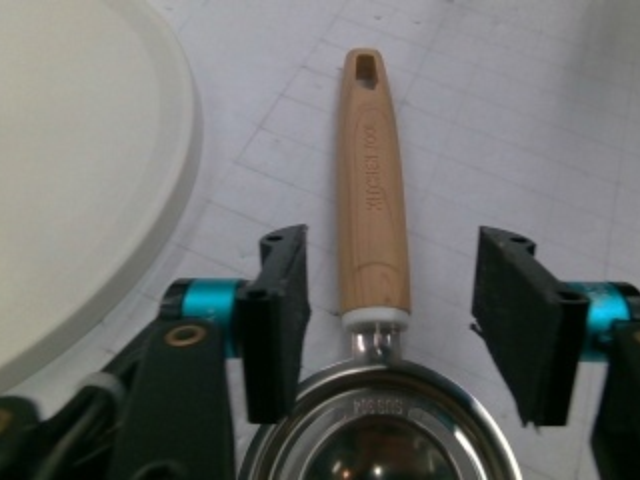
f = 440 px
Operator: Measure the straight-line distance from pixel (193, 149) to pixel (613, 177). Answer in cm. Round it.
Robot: 17
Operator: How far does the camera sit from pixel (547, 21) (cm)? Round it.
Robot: 22
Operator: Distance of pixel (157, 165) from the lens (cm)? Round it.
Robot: 15
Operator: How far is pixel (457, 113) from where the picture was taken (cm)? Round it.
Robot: 18
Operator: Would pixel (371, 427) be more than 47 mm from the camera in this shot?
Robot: yes
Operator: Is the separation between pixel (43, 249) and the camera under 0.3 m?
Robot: yes
